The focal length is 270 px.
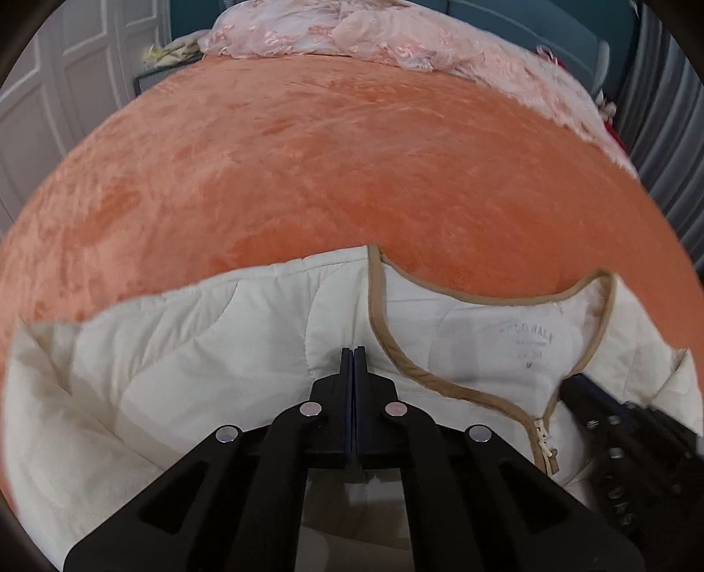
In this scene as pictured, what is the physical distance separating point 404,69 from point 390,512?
2.452ft

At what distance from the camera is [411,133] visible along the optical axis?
0.26 metres

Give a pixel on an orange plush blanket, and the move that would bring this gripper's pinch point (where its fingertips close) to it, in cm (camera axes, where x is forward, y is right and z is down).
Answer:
[352,167], offset (7.0, 0.0, -12.9)

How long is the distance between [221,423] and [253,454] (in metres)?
0.04

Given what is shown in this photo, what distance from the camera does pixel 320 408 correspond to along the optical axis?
0.08 m

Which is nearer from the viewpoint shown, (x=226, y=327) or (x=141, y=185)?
(x=226, y=327)

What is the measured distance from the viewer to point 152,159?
0.637 feet

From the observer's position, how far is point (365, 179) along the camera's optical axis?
19.3 cm

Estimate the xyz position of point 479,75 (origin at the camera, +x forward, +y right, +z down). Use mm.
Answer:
(548, 373, -618)

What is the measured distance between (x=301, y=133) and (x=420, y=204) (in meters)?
0.14

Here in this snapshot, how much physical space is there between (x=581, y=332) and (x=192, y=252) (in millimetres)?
255

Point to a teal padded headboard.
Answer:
(528, 17)

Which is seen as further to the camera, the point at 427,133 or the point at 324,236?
the point at 427,133

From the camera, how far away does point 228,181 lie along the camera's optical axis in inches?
7.01

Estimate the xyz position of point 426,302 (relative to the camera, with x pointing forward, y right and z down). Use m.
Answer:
(0.138, 0.038, 0.008)

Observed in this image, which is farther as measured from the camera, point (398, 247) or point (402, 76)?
point (402, 76)

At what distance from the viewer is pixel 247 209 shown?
0.534ft

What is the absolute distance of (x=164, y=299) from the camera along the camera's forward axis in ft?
0.40

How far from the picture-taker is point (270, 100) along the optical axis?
28.4cm
